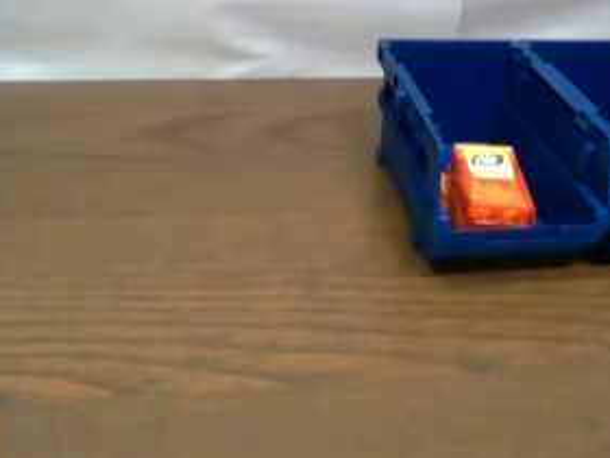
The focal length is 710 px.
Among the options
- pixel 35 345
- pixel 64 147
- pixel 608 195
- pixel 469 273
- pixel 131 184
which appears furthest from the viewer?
pixel 64 147

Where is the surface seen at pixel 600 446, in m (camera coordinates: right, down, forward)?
(0.129, 0.094, 0.312)

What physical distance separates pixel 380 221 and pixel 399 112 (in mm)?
70

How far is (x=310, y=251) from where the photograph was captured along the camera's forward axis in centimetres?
42.0

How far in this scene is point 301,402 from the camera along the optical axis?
328 mm

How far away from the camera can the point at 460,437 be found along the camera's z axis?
1.032 ft

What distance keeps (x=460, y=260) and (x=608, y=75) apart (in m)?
0.20

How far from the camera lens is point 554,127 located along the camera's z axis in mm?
417

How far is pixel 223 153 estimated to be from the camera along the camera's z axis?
1.675ft

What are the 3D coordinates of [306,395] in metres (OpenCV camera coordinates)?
(0.001, 0.076, 0.330)

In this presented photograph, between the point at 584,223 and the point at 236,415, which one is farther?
the point at 584,223

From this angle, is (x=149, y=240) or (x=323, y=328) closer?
(x=323, y=328)

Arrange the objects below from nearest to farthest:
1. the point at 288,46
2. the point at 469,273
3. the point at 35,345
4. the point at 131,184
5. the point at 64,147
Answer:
the point at 35,345 → the point at 469,273 → the point at 131,184 → the point at 64,147 → the point at 288,46

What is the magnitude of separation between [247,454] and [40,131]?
327 millimetres

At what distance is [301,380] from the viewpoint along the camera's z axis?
0.34m

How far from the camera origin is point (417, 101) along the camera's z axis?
0.40 m

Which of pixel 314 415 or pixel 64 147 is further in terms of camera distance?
pixel 64 147

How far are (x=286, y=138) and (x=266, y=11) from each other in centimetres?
11.4

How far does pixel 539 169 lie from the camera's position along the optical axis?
1.425ft

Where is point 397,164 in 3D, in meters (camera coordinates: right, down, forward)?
(0.059, -0.042, 0.450)

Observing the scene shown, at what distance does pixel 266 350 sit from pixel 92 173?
0.20 meters

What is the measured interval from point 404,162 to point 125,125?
231 millimetres

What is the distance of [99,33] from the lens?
22.34 inches
